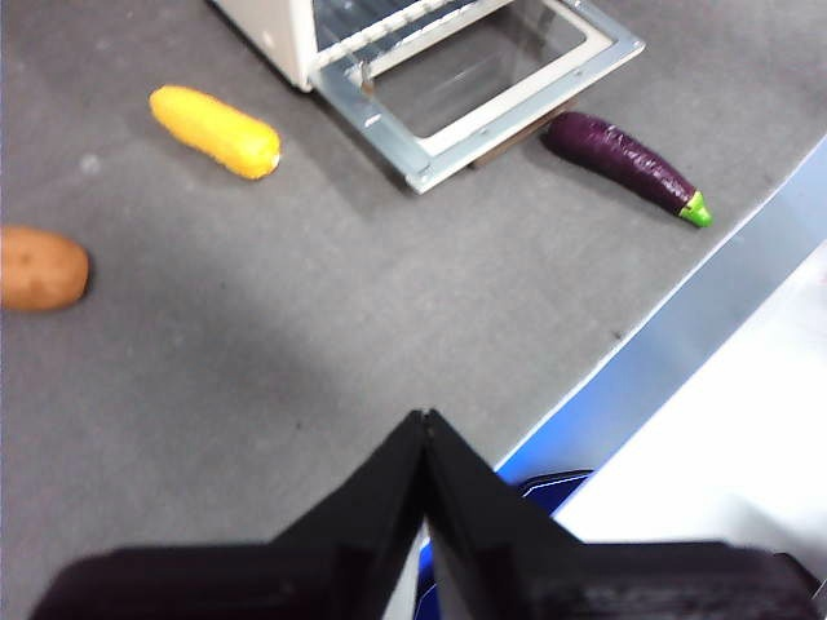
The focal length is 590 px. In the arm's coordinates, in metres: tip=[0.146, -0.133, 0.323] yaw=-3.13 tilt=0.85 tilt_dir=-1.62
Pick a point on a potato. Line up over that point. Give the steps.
Potato: at (44, 274)
Going straight down, the gripper lands at: (396, 571)
Offset right in the picture ≈ -0.253 m
Offset up in the picture ≈ 0.188 m
Picture right, in the arm's axes = (cos(yaw), sin(yaw)) = (cos(-3.13), sin(-3.13)) = (-1.000, -0.012)
Picture up, in the arm's axes = (-sin(yaw), cos(yaw)) = (0.012, -1.000)
Move = offset right × picture right + offset up × picture up = -0.253 × (-1.000, -0.012) + 0.188 × (0.012, -1.000) = (0.255, -0.185) m
Target = tip + move = (0.146, -0.133) + (0.255, -0.185) = (0.401, -0.318) m
Length of the move = √(0.255² + (-0.185)²) = 0.315 m
Lined up already (within 0.02 m)? 0.315 ≥ 0.02, so no
